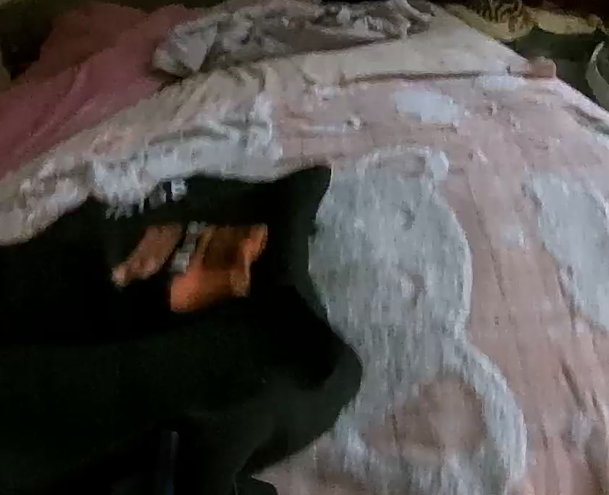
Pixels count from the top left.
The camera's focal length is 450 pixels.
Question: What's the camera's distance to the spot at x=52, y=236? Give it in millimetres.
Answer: 428 mm.

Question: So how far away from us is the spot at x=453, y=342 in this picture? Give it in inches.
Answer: 9.5 in.

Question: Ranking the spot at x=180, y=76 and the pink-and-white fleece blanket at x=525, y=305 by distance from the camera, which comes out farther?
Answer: The spot at x=180, y=76.

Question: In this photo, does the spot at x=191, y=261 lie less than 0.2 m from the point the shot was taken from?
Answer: No.

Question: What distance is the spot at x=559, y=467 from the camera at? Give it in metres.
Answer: 0.174 m.

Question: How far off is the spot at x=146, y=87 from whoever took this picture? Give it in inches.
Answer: 40.6 in.

